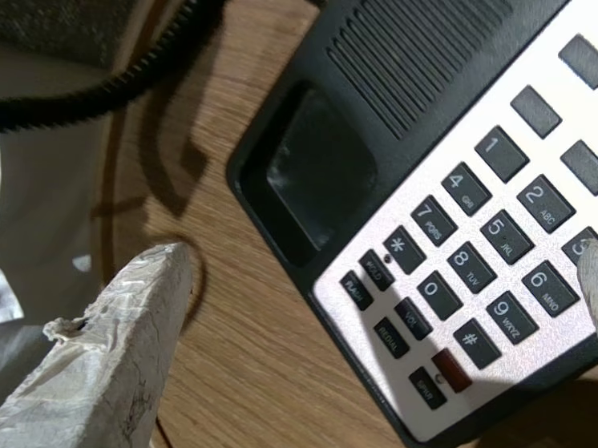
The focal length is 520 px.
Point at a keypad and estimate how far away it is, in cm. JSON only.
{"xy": [432, 219], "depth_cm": 16.5}
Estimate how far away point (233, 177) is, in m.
0.22
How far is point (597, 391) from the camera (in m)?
0.18
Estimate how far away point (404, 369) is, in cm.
18.7
